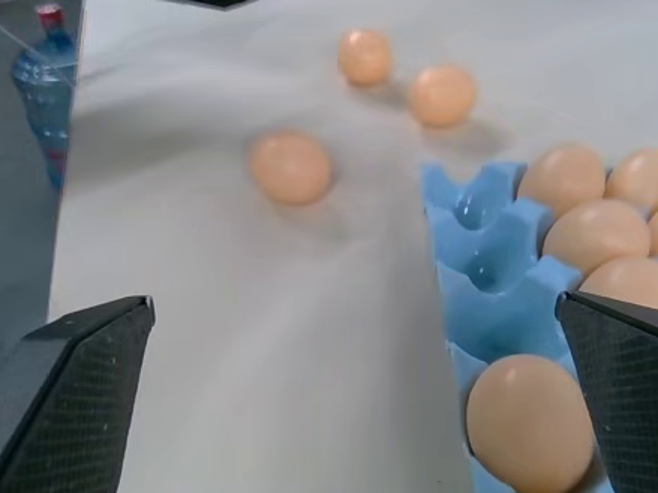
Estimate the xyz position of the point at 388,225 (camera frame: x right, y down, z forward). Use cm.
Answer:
(3.4, -1.2, 34.0)

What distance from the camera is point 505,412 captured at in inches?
7.87

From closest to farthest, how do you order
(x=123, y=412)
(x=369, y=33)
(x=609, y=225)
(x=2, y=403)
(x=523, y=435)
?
(x=2, y=403), (x=123, y=412), (x=523, y=435), (x=609, y=225), (x=369, y=33)

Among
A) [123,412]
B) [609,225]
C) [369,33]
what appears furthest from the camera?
[369,33]

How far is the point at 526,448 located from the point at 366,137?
270 mm

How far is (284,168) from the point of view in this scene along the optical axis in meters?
0.34

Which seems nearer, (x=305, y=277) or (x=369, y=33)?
(x=305, y=277)

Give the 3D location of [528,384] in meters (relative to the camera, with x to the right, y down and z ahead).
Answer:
(0.068, 0.047, 0.201)

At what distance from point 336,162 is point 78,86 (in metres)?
0.24

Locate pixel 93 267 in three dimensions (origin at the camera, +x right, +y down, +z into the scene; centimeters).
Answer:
(-12.5, 1.1, 31.4)

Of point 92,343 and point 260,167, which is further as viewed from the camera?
point 260,167

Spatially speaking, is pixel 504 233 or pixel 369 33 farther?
pixel 369 33

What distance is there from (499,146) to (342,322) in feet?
0.66

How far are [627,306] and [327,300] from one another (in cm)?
21.0

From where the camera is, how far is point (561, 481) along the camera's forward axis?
19.3 centimetres

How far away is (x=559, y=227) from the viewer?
27.7cm

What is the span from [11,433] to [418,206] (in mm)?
312

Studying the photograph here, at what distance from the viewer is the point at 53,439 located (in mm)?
65

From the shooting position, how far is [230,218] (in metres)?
0.35

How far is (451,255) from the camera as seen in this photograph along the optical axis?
291mm

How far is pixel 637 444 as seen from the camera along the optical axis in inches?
3.07

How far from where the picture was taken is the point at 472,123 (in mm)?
435

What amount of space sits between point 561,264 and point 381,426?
0.347ft
